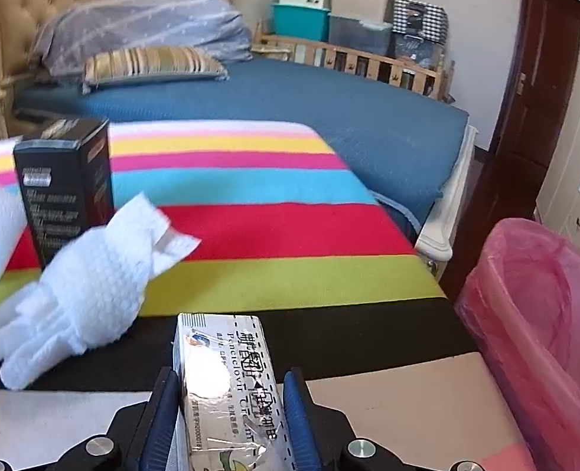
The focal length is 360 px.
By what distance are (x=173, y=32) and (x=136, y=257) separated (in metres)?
1.941

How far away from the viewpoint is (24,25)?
130.6cm

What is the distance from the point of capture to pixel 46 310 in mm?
126

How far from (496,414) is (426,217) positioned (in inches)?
26.87

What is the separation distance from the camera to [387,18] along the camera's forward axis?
2.731 meters

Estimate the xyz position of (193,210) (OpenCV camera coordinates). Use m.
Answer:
(-0.070, -0.019, 0.262)

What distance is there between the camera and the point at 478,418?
0.497 feet

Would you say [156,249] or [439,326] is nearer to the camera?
[156,249]

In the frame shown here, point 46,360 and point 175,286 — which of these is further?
point 175,286

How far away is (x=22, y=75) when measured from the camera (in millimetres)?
1411

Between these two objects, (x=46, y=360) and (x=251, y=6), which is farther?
(x=251, y=6)

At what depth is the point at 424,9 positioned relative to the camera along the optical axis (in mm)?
2513

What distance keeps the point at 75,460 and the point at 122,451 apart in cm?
1.2

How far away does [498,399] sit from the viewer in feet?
0.534

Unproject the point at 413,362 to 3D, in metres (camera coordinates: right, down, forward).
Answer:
(0.067, 0.064, 0.177)

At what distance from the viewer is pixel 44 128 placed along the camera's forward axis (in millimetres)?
152

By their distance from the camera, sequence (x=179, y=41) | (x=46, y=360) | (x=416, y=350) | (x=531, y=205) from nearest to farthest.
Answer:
(x=46, y=360) < (x=416, y=350) < (x=179, y=41) < (x=531, y=205)

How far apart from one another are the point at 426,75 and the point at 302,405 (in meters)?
3.252

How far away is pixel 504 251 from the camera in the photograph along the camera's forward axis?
243 mm

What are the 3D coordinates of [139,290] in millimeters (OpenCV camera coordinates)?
(-67, 24, 151)

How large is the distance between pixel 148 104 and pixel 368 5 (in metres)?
2.630

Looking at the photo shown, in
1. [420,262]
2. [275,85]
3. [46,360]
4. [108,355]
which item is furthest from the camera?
[275,85]

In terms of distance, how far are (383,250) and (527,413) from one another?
0.488 ft
